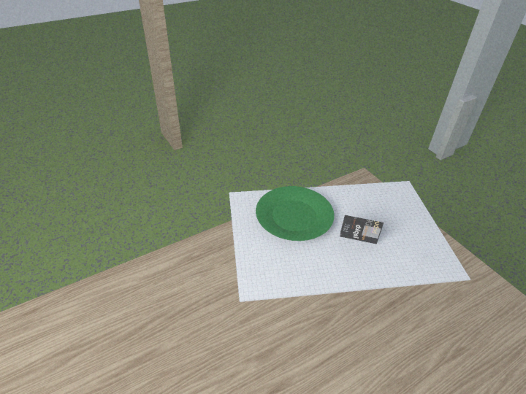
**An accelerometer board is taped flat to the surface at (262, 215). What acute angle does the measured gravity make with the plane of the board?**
76 degrees

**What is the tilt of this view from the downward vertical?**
48 degrees

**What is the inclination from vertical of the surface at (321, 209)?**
71 degrees

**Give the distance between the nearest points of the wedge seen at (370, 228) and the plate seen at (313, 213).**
2 cm

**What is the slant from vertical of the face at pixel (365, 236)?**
0 degrees

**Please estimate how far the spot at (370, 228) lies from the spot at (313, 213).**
13 cm

